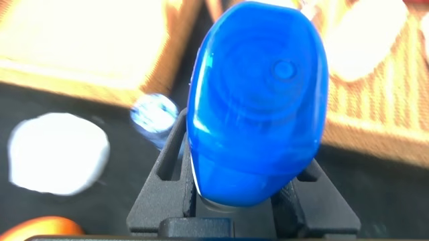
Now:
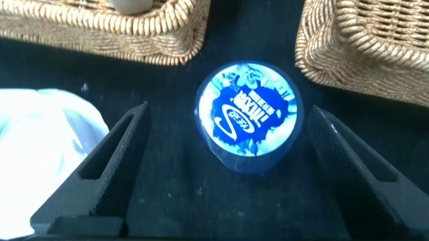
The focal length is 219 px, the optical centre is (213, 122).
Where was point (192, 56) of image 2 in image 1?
hidden
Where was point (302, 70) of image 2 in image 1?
hidden
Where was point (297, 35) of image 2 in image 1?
hidden
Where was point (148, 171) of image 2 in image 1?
[123, 166]
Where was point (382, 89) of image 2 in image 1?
hidden
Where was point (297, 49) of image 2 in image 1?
hidden
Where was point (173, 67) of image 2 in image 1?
hidden
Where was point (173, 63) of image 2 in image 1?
hidden
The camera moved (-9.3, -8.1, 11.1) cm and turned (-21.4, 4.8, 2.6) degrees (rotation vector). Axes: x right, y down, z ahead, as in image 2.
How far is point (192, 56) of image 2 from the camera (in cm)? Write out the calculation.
Same point in image 1: hidden, so can't triangulate
Depth by eye ~ 17.0 cm
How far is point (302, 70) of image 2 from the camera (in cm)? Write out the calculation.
Same point in image 1: hidden, so can't triangulate
Depth by eye ~ 16.6 cm
